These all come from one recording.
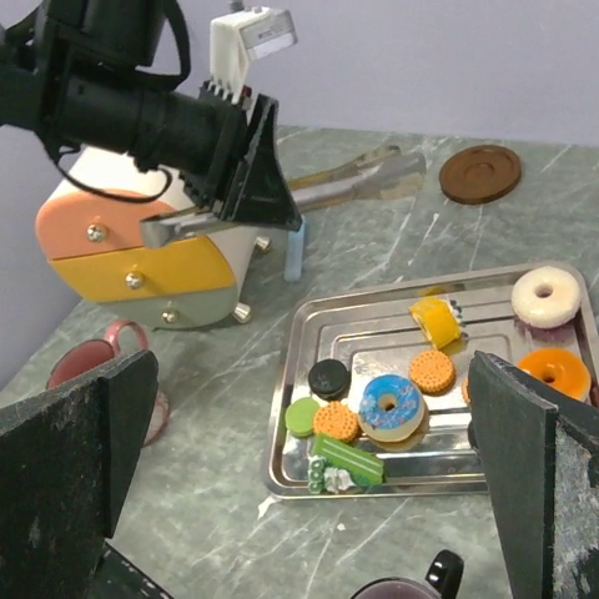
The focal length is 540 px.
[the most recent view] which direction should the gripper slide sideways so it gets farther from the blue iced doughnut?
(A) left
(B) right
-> A
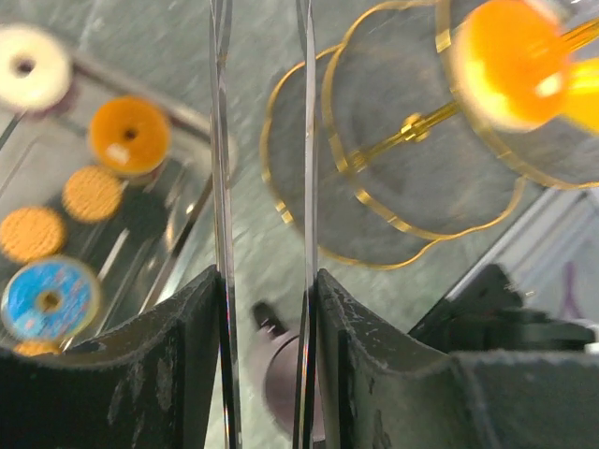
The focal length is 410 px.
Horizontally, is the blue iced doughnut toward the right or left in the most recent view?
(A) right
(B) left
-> B
